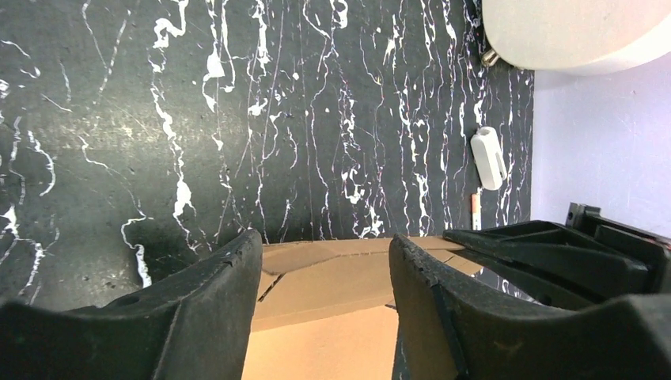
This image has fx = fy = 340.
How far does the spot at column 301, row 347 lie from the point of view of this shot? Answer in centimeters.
35.6cm
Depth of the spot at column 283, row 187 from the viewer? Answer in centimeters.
33.2cm
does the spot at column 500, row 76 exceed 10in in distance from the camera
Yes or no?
yes
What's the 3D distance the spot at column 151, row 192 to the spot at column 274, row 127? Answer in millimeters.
121mm
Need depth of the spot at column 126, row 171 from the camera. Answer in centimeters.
24.4cm
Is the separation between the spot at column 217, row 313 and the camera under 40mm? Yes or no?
no
